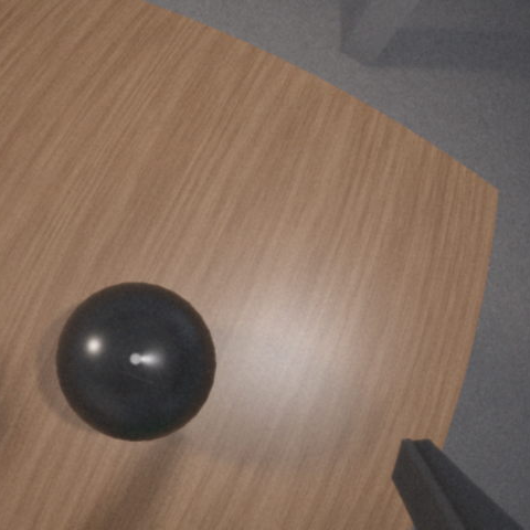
Question: How far must you still advance to be level with the ball?
Answer: 4.4 cm.

Question: To aim at the ball, where should the TCP go, across and up or down?
Answer: 0.8 cm left and 0.1 cm up.

Question: Compute the distance along the gripper's forward axis from the finger tips to the surface at (106, 314).
Answer: 5.5 cm.

Question: Check the wrist cam and decide if the hand goes up or down to aim at the surface at (383, 473).
Answer: Down.

